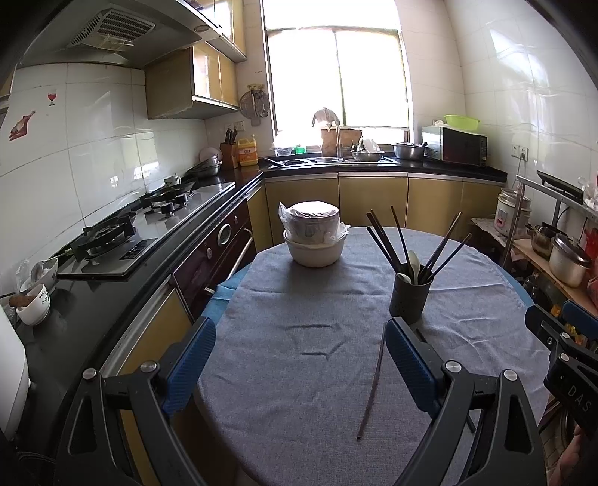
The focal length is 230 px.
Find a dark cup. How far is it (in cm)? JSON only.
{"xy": [407, 299], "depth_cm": 39.1}
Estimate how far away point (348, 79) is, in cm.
137.2
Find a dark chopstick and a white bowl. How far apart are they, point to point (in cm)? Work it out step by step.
Dark chopstick: pixel (397, 270), depth ≈ 39.4 cm
White bowl: pixel (308, 255), depth ≈ 59.6 cm
Difference in the image plane ≈ 15.8 cm
Depth difference = 59.6 - 39.4 = 20.2 cm
Straight-line distance = √(difference in the image plane² + depth difference²) = √(15.8² + 20.2²) = 25.6 cm
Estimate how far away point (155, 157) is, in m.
1.002
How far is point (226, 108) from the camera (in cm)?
127.9
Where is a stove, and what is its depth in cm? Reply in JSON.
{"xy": [111, 248], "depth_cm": 45.8}
